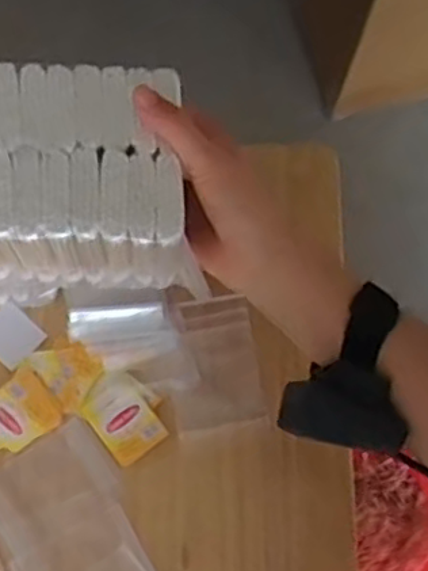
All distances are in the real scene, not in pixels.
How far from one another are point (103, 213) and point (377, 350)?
0.181 metres

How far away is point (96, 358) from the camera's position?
0.579 meters

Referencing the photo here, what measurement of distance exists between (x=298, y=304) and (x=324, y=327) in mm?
21

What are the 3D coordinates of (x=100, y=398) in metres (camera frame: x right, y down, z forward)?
(-0.084, 0.083, 0.564)

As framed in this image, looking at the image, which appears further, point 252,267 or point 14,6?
point 14,6

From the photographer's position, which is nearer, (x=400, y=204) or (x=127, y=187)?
(x=127, y=187)

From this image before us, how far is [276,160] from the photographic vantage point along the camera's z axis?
2.135ft

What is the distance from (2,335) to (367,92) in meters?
0.901

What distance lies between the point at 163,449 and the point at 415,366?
20.1cm

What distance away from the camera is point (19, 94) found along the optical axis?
1.586 feet

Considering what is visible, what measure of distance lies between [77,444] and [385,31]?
0.861 meters

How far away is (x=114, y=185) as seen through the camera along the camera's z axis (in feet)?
1.560

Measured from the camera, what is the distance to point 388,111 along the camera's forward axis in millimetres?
1294

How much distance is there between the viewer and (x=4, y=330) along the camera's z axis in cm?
58.8

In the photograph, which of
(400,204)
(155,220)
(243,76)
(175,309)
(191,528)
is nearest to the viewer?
(155,220)

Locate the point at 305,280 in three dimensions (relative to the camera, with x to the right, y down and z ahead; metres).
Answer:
(0.054, -0.002, 0.469)

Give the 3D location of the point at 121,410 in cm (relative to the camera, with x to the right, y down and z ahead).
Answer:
(-6.9, 9.2, 56.0)

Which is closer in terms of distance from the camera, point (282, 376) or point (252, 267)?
point (252, 267)

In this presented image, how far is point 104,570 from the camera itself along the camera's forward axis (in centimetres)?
52.4

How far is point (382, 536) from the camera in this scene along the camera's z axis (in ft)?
3.281

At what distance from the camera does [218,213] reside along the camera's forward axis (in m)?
0.482

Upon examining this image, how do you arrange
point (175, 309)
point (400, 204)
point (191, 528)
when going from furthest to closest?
point (400, 204)
point (175, 309)
point (191, 528)

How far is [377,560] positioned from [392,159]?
0.677m
